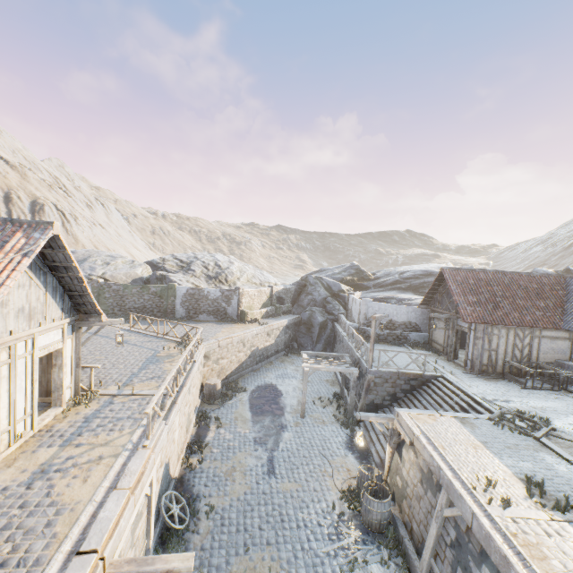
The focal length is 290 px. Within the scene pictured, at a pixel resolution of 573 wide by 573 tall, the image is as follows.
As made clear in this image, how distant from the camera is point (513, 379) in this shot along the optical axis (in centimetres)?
1508

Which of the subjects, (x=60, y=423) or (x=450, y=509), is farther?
(x=60, y=423)

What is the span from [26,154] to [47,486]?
3529 inches

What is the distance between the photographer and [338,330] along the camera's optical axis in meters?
26.1

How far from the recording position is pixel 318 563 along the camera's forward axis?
841 cm

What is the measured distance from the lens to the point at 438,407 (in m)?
13.8

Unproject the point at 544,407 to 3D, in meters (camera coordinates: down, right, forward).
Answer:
(5.26, 11.20, 12.42)

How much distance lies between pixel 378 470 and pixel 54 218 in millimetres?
57566

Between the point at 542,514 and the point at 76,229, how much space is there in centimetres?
6190

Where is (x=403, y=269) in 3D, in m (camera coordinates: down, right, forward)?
(-2.31, 16.27, 39.91)

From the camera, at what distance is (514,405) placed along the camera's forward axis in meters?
12.5

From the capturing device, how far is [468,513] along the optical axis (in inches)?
262

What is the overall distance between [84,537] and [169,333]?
53.1ft

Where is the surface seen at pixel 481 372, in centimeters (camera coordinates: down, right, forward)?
(489, 1102, 1622)

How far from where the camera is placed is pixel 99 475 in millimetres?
6906

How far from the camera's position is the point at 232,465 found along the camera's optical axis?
40.3 feet

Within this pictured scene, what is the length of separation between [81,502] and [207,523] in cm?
496

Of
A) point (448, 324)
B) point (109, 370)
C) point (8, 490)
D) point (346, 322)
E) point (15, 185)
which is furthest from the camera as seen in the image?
point (15, 185)

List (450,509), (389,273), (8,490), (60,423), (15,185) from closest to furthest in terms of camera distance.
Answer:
(8,490), (450,509), (60,423), (389,273), (15,185)

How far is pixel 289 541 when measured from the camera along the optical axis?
29.7ft

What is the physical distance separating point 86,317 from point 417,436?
1206cm

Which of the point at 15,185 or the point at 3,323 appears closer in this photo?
the point at 3,323

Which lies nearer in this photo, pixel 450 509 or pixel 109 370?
pixel 450 509
